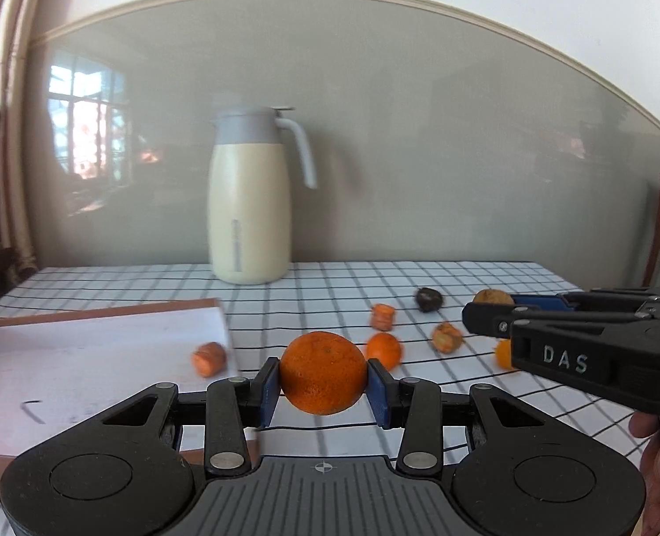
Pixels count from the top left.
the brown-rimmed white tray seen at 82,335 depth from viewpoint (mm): 294
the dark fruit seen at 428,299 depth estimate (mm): 433
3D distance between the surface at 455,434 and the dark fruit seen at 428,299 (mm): 224
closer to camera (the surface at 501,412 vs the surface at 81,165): surface at 501,412
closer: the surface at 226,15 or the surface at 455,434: surface at 455,434
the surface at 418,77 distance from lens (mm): 568
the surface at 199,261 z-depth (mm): 626
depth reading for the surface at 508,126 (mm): 622
